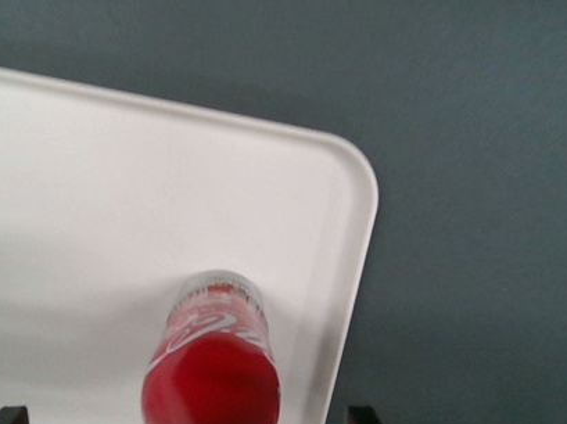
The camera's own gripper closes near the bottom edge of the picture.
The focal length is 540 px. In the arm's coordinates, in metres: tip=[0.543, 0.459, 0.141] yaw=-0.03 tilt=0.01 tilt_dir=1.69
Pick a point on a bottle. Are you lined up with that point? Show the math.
Bottle: pixel (211, 391)
Where the gripper would land: (187, 385)
Offset right in the image ≈ 0.008 m
Offset up in the image ≈ -0.002 m
Image right, in the arm's axes = (cos(yaw), sin(yaw)) = (cos(-0.03), sin(-0.03)) = (1.000, -0.030)
Image up, in the arm's axes = (-sin(yaw), cos(yaw)) = (0.030, 1.000)
Move = offset right × image right + offset up × image up = 0.008 × (1.000, -0.030) + (-0.002) × (0.030, 1.000) = (0.008, -0.002) m
New position = tip + move = (0.543, 0.459) + (0.008, -0.002) = (0.551, 0.457) m
Distance to move = √(0.008² + (-0.002)²) = 0.008 m
Lined up (within 0.02 m)? 0.008 < 0.02, so yes
